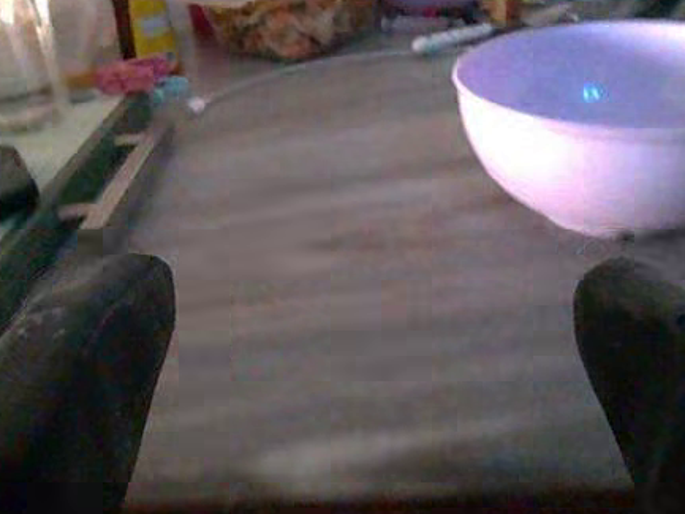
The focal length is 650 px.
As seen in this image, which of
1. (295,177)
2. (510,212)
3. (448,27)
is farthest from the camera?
(448,27)

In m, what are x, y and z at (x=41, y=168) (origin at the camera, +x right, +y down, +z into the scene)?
(-0.149, -0.044, 0.317)

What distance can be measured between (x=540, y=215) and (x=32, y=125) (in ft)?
0.929

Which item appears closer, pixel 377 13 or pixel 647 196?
pixel 647 196

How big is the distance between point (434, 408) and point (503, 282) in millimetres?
66

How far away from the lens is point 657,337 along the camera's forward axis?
7.8cm

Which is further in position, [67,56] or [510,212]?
[67,56]

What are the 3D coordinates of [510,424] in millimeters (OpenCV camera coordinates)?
(48, 48, 186)

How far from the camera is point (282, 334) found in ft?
0.745

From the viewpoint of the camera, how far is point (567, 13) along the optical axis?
20.31 inches

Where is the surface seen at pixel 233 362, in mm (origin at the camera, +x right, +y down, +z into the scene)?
(-37, 36, 217)

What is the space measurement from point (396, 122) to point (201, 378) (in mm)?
211

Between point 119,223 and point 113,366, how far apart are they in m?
0.231

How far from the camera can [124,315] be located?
0.080 metres

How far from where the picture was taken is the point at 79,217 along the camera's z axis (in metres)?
0.286

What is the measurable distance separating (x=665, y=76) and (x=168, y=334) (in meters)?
0.275

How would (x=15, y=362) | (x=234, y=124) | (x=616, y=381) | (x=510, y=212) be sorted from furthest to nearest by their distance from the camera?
1. (x=234, y=124)
2. (x=510, y=212)
3. (x=616, y=381)
4. (x=15, y=362)

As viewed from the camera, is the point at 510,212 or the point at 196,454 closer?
the point at 196,454

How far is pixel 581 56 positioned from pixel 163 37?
32.5cm

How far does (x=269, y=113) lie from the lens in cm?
40.0

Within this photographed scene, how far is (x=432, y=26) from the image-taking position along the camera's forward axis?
1.728ft

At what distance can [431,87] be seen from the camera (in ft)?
1.350

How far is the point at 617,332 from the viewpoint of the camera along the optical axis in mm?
89
